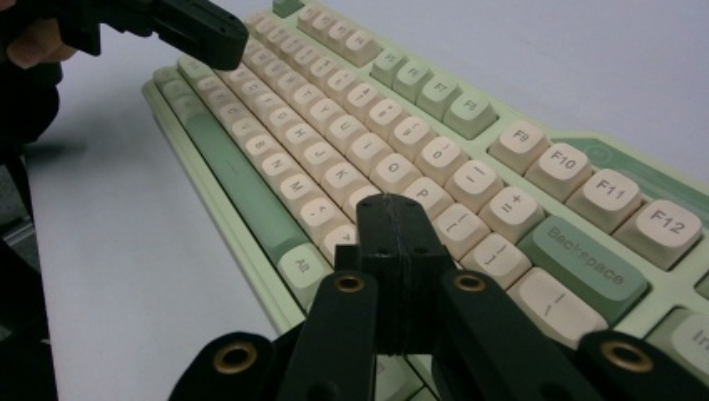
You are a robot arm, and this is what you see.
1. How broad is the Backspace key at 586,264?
1.8 cm.
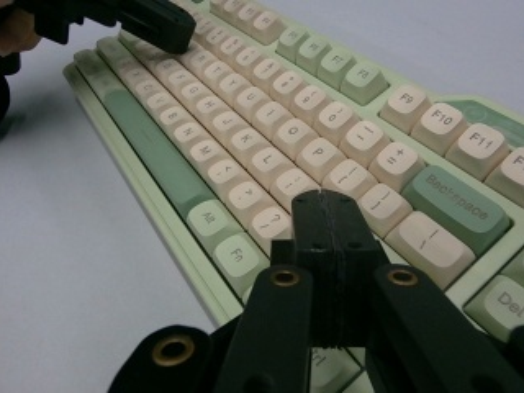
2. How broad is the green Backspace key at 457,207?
1.8 cm.
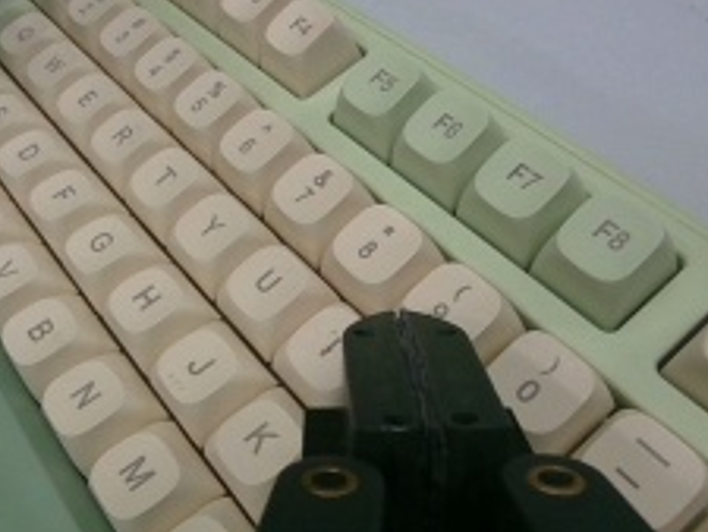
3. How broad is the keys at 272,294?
1.7 cm.
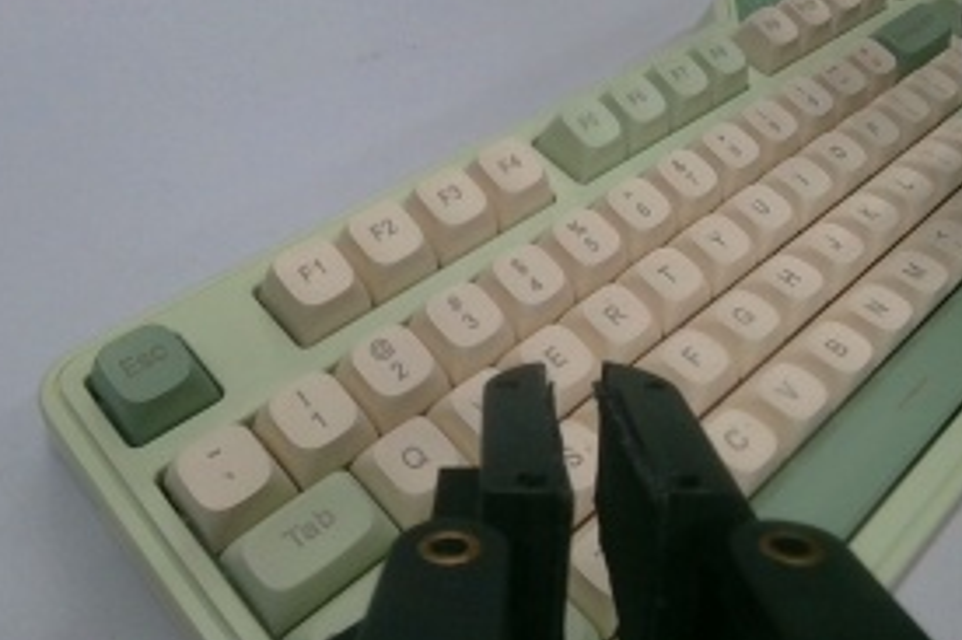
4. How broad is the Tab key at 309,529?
1.7 cm.
